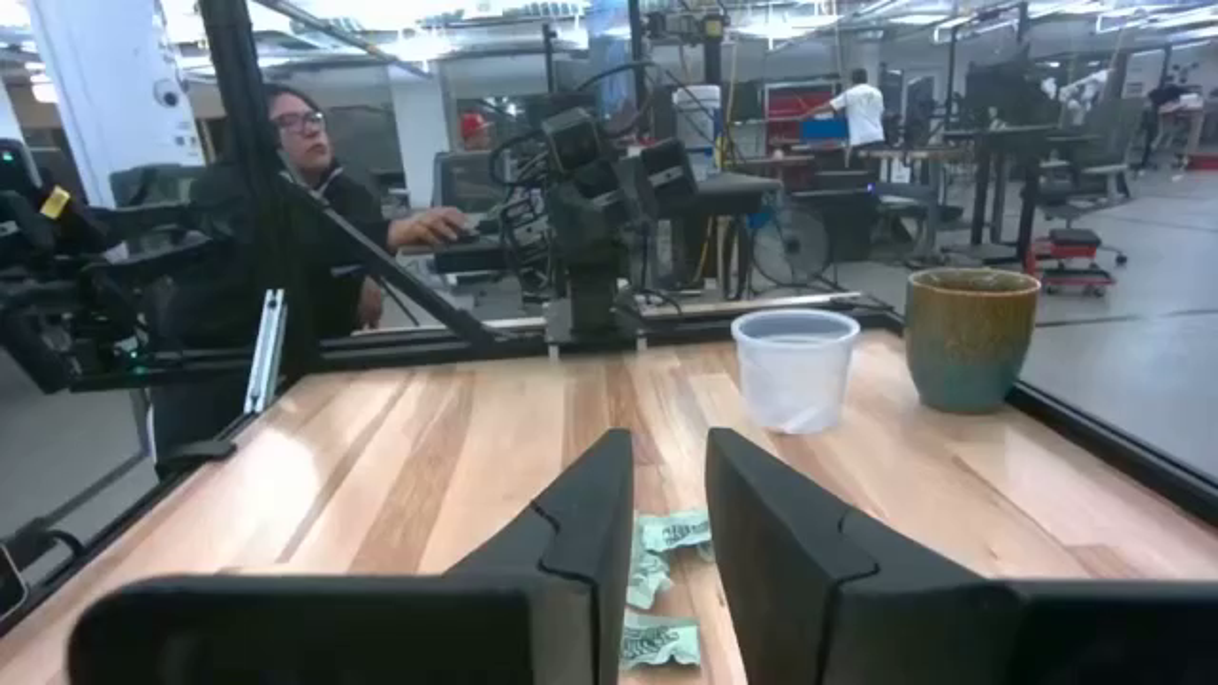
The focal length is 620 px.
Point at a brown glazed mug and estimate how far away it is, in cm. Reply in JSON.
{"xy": [971, 311], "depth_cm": 49.7}
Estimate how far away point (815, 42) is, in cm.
376.0
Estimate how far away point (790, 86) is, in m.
3.82
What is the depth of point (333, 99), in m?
3.77
